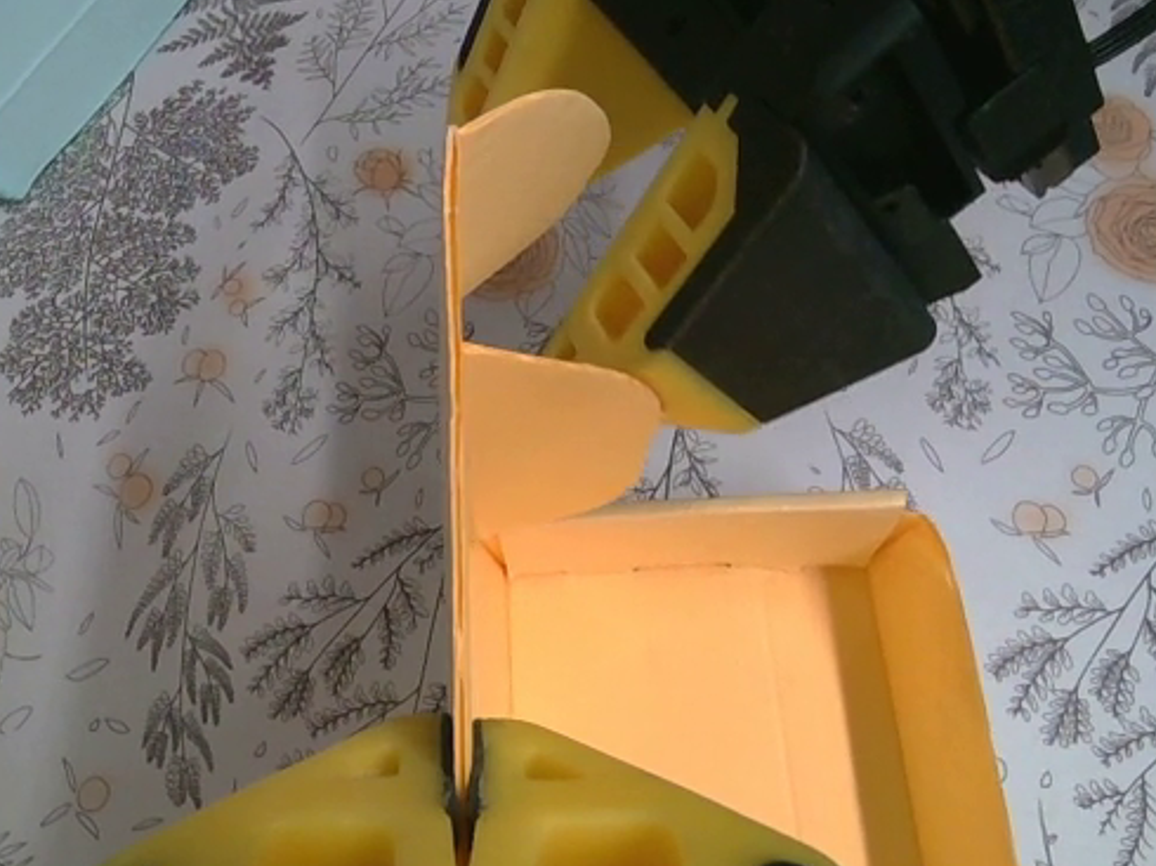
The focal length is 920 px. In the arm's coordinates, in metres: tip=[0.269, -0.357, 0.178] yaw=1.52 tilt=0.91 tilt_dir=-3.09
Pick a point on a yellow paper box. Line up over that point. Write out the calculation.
Yellow paper box: pixel (758, 652)
Where the gripper would land: (550, 831)
Gap right in the image ~ 0.057 m
Gap up in the image ~ 0.042 m
Image right, in the arm's axes = (cos(yaw), sin(yaw)) = (cos(1.52), sin(1.52)) = (0.051, 0.999)
Image up, in the arm's axes = (-sin(yaw), cos(yaw)) = (-0.999, 0.051)
Move = gap right * image right + gap up * image up = 0.057 * (0.051, 0.999) + 0.042 * (-0.999, 0.051) = (-0.039, 0.059) m
Target = tip + move = (0.269, -0.357) + (-0.039, 0.059) = (0.230, -0.298) m
Distance to move = sqrt((-0.039)**2 + 0.059**2) = 0.071 m
Lined up before moving (within 0.02 m)? 0.071 >= 0.02, so no
